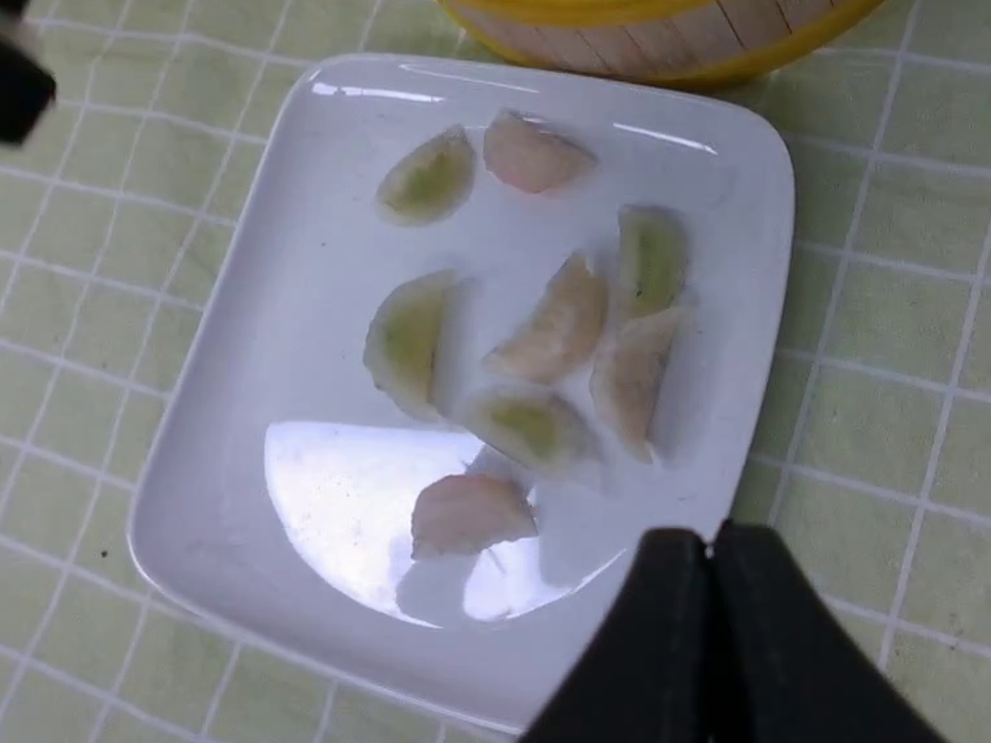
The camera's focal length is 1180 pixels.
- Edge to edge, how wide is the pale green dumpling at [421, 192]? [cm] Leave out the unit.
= 3
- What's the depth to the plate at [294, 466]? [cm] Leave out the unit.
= 47
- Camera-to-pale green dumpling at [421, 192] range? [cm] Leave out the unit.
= 47
